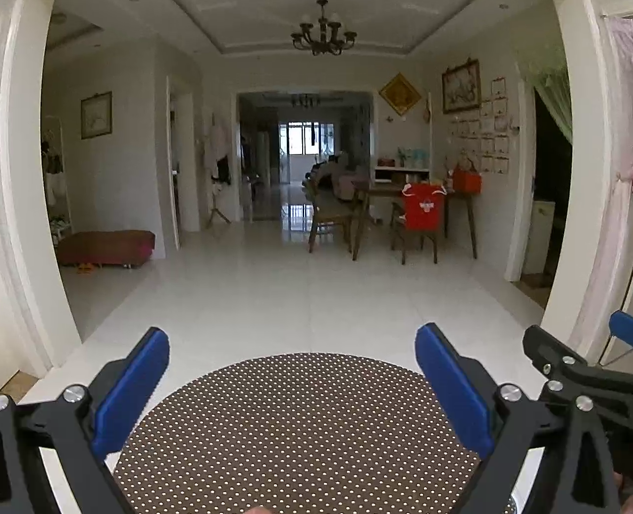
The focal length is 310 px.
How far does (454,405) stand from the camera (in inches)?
3.25

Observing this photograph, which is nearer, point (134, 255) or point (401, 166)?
point (134, 255)

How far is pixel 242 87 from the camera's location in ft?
12.711

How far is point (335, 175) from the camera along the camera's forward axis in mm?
4944

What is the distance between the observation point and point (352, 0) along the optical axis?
7.184 feet

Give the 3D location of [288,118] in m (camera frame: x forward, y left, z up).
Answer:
(4.737, 0.449, 2.331)

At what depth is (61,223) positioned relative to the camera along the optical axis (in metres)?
2.638

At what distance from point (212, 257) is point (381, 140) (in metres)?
2.980

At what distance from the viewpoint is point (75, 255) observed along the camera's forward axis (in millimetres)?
2603

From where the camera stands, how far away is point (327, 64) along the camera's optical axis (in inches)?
150.15

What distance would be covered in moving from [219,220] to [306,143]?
1956 millimetres

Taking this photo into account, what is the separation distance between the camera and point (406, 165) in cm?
432.9

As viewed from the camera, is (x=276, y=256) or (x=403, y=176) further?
(x=403, y=176)

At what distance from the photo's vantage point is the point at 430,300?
2.283m

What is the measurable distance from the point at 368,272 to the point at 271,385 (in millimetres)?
2362

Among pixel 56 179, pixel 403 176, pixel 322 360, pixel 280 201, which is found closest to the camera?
pixel 322 360

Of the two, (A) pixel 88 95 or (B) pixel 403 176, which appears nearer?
(A) pixel 88 95

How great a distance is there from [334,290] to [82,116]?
3.291 m

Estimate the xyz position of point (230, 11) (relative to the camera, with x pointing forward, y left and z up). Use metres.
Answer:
(2.265, 0.824, 2.507)

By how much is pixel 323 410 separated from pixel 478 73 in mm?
3523

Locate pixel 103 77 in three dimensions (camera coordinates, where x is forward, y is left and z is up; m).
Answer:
(2.274, 2.289, 1.957)

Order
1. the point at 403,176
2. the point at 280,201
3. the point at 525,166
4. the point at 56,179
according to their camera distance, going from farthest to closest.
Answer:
1. the point at 280,201
2. the point at 403,176
3. the point at 56,179
4. the point at 525,166

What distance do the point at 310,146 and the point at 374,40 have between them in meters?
2.146
